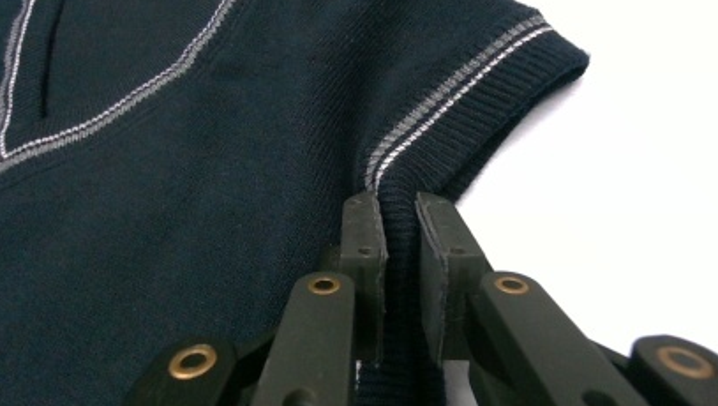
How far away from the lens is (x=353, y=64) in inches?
4.37

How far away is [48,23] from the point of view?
0.19m

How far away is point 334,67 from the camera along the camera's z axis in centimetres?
10.9

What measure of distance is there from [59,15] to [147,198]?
14.3 cm

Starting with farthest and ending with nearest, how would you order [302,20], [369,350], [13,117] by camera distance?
[13,117]
[302,20]
[369,350]

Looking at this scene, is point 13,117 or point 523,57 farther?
point 13,117

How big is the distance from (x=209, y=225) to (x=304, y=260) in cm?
3.5

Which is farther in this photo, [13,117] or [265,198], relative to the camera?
[13,117]

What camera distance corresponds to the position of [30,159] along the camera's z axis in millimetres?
149

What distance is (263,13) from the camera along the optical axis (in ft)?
0.47

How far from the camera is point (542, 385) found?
4.8 centimetres

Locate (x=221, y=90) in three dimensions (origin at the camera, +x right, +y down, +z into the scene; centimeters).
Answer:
(-5.0, -4.1, 14.0)

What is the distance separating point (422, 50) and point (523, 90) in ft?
0.10

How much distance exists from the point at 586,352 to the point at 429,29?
99mm

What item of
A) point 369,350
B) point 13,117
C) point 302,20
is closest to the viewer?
point 369,350

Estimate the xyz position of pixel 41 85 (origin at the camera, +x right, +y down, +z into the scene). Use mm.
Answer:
(-146, -54, 176)

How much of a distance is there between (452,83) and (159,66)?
0.401 feet

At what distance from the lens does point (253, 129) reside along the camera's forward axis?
0.13 metres

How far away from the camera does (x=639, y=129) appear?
0.11 meters

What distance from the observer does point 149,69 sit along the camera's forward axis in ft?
0.52

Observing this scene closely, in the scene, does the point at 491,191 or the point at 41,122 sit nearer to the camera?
the point at 491,191

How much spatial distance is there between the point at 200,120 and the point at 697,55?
6.39 inches

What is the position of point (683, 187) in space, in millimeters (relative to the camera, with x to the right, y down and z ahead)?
(91, -4, 106)
